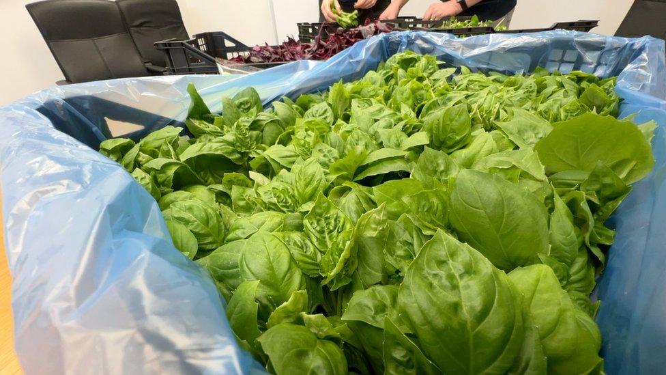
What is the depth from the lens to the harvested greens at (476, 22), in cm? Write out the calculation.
Edges: (437, 27), (507, 28)
Physical size across the line of sight ~ 30.7 cm
Size in the image = sqrt((507 - 437)**2 + (28 - 27)**2) = 70 px
Focal length ~ 330 px
Distance = focal length * physical size / size in the image = 330 * 30.7 / 70 = 144.7 cm
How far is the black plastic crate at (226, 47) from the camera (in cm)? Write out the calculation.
Edges: (165, 72), (284, 62)
Physical size across the line of sight ~ 36.5 cm
Size in the image = sqrt((284 - 165)**2 + (72 - 62)**2) = 119 px
Distance = focal length * physical size / size in the image = 330 * 36.5 / 119 = 101.2 cm
